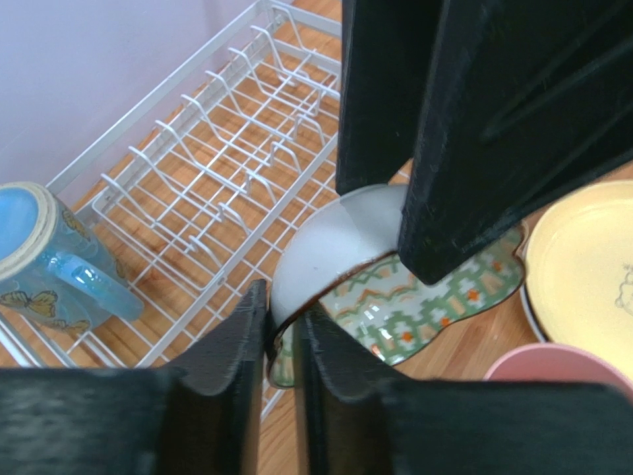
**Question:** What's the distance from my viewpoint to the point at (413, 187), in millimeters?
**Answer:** Depth: 95 mm.

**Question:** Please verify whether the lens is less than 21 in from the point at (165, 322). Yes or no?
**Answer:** yes

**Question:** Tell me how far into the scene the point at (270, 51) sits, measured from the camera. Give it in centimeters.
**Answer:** Somewhere near 51.3 cm.

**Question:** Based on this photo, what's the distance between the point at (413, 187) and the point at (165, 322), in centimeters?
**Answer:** Just about 35.5 cm.

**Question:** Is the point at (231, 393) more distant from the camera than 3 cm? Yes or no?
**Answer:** yes

